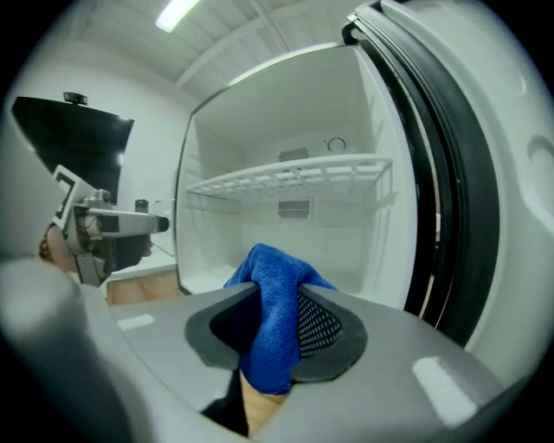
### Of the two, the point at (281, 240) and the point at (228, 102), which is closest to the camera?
the point at (228, 102)

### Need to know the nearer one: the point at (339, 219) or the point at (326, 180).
the point at (326, 180)

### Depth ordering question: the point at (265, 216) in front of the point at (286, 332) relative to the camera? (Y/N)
N

